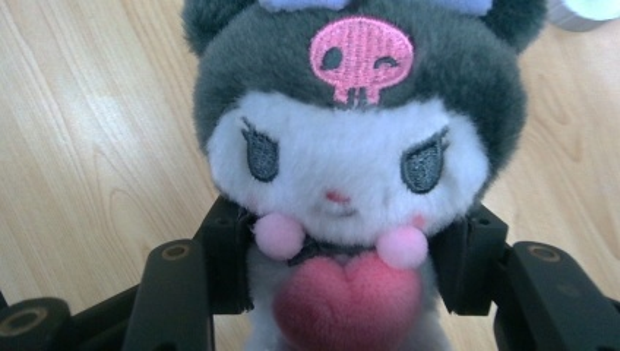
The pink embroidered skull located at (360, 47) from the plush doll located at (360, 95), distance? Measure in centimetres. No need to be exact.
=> 1cm
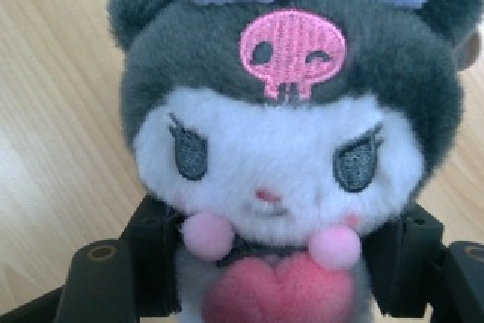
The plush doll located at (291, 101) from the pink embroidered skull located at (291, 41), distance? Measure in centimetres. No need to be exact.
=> 1cm
